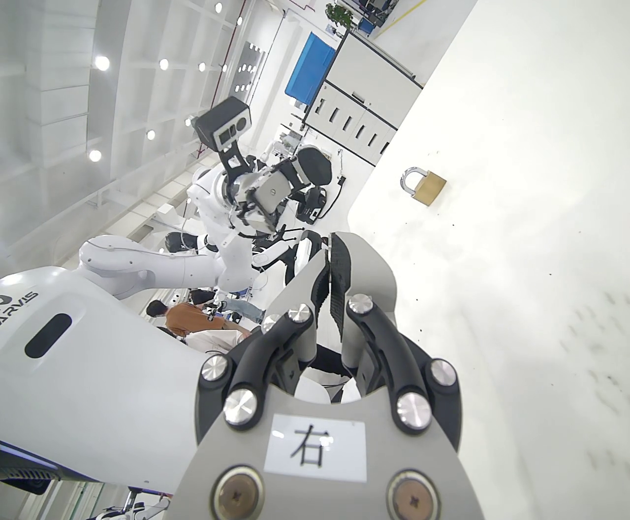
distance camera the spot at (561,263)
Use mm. ~168 millimetres
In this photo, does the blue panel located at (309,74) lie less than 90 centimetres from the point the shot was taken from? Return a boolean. false
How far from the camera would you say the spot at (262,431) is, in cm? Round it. ~5 centimetres
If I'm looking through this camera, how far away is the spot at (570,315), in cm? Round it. ~15 centimetres
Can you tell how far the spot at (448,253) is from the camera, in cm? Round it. ~28 centimetres
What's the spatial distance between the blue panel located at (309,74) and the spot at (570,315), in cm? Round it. ~207 centimetres
